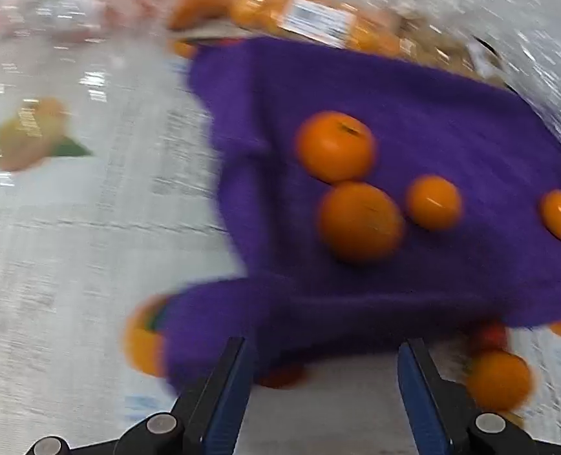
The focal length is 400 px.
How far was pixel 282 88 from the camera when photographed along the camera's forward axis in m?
0.265

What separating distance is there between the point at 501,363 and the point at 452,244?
84 mm

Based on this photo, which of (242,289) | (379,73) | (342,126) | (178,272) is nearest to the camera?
(242,289)

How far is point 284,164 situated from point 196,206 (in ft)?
0.193

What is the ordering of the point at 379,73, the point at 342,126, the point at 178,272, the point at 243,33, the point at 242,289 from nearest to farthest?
the point at 242,289 → the point at 178,272 → the point at 342,126 → the point at 379,73 → the point at 243,33

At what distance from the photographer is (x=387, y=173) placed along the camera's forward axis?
24.9 centimetres

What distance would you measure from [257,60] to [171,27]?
0.119 m

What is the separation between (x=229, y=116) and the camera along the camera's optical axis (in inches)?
8.36

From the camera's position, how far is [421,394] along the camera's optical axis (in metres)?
0.084

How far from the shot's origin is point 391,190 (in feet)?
0.789

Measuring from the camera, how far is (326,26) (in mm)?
326

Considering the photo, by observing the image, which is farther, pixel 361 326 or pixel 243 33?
pixel 243 33

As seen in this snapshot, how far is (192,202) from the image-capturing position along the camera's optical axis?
0.211 meters

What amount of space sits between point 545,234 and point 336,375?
200 millimetres

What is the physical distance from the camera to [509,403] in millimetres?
153

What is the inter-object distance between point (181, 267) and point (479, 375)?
0.152 meters

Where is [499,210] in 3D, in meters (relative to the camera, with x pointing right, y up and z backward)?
(0.155, 0.014, -0.253)

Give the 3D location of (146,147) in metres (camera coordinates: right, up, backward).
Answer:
(-0.081, 0.048, -0.228)

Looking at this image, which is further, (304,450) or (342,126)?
(342,126)

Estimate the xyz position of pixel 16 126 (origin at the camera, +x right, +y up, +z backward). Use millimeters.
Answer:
(-164, 63, -201)

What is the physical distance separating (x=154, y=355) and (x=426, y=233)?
164 millimetres

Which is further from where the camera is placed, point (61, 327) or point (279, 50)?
point (279, 50)

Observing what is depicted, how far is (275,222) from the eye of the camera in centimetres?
18.6
